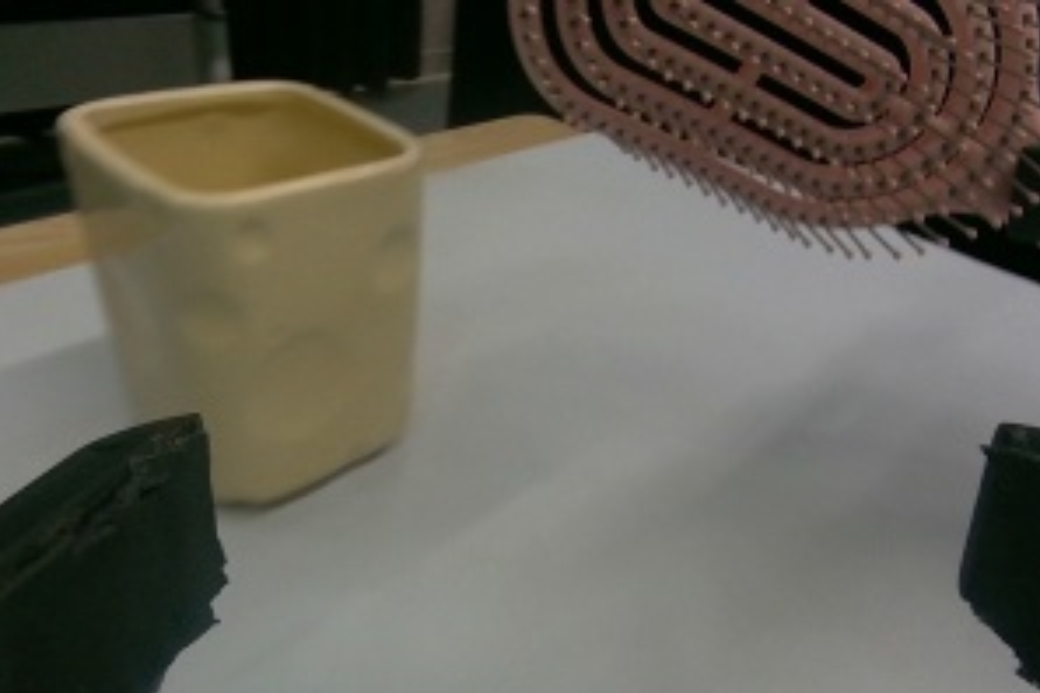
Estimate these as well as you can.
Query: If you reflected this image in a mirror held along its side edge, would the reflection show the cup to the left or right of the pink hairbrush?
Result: right
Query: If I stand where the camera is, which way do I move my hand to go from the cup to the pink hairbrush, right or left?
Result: right
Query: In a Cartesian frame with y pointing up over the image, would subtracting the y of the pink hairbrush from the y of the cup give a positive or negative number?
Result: negative
